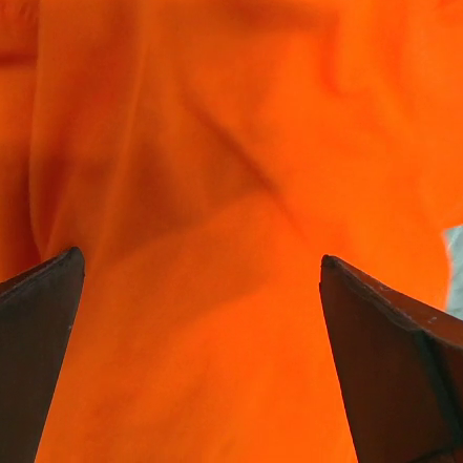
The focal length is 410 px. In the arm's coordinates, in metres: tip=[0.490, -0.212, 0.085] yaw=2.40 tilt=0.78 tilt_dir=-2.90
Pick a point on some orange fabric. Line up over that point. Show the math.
Orange fabric: pixel (212, 124)
Going straight down, the gripper lands at: (145, 221)
Offset right in the image ~ 0.033 m
Offset up in the image ~ 0.047 m
Image right, in the arm's axes = (cos(yaw), sin(yaw)) = (cos(2.40), sin(2.40)) = (-0.737, 0.675)
Image up, in the arm's axes = (-sin(yaw), cos(yaw)) = (-0.675, -0.737)
Move = offset right * image right + offset up * image up = 0.033 * (-0.737, 0.675) + 0.047 * (-0.675, -0.737) = (-0.056, -0.012) m
Goal = tip + move = (0.490, -0.212) + (-0.056, -0.012) = (0.434, -0.224) m
Length of the move = sqrt((-0.056)**2 + (-0.012)**2) = 0.057 m
Lined up to begin with (within 0.02 m)? 0.057 >= 0.02, so no
